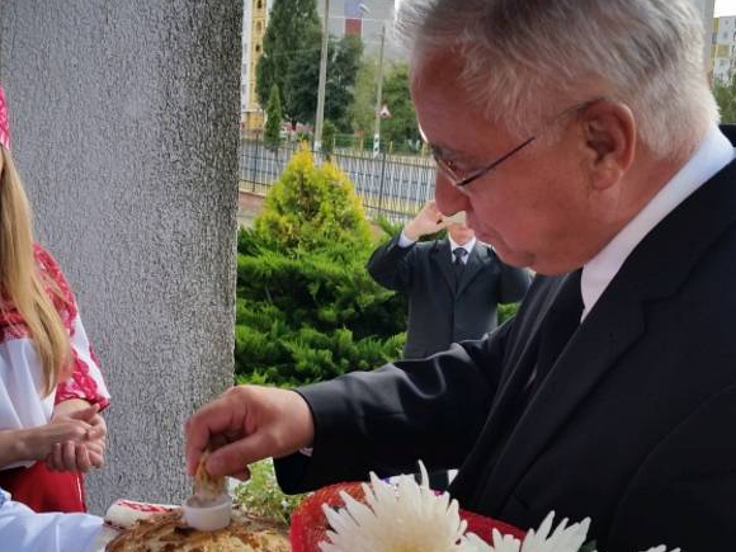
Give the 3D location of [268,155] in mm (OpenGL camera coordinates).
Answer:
(-3338, 4031, -31198)

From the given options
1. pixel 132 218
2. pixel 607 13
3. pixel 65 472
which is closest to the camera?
pixel 607 13

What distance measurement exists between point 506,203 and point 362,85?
4810cm

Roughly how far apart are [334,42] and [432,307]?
153ft

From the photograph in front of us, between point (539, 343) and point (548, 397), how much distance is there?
10.8 inches

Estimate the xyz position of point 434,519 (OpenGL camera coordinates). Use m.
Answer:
(0.08, -0.29, -1.10)

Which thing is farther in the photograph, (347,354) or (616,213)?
(347,354)

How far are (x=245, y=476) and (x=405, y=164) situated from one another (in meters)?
21.4

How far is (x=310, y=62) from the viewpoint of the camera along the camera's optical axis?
156ft

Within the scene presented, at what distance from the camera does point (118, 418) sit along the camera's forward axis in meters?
3.84

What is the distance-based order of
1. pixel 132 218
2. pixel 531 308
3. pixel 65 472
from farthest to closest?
pixel 132 218, pixel 65 472, pixel 531 308

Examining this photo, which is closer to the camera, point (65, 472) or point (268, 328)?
point (65, 472)

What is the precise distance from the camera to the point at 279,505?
5529 mm

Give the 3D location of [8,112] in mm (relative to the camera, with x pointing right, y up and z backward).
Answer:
(-1321, 602, -3376)

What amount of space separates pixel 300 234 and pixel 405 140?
130ft

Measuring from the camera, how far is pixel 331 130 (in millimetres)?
40429

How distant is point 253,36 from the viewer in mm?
60877

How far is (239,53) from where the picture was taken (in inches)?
152

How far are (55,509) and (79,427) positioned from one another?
1.03ft

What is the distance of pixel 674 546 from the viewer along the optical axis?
1.30 metres

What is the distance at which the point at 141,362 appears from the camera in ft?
12.7

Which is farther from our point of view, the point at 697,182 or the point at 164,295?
the point at 164,295

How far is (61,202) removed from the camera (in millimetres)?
3617
